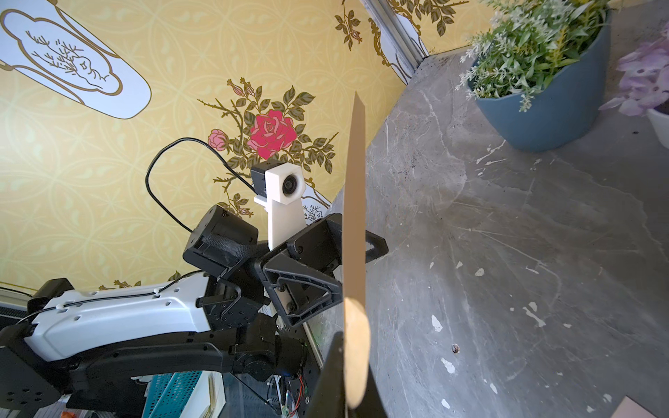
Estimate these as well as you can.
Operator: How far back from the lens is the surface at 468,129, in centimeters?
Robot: Approx. 44.6 cm.
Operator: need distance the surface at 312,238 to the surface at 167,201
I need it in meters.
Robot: Approx. 0.510 m.
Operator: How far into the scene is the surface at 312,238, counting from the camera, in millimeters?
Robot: Approx. 228 mm.
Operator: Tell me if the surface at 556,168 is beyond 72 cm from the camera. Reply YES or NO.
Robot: NO.
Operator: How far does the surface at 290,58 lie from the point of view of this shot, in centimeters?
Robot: Approx. 58.4 cm.
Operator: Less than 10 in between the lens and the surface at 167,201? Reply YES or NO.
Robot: NO.
